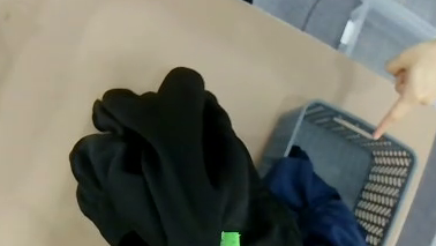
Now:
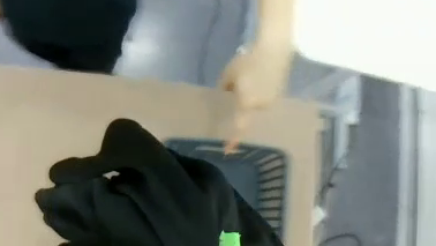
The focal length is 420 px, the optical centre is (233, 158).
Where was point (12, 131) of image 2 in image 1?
[138, 27]
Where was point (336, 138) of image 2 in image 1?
hidden
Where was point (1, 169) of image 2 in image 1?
[113, 64]
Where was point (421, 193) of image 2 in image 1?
out of view
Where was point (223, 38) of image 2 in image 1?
[335, 7]
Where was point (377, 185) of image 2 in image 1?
[426, 203]
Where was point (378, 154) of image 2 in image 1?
out of view
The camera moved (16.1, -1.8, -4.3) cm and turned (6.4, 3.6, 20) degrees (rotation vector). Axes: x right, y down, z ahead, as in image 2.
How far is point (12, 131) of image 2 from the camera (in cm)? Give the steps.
Match in image 1: (138, 27)
Lens distortion: too large to triangulate
Estimated depth ≈ 69.8 cm
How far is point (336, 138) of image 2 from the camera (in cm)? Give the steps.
Match in image 1: hidden, so can't triangulate
Estimated depth ≈ 187.0 cm
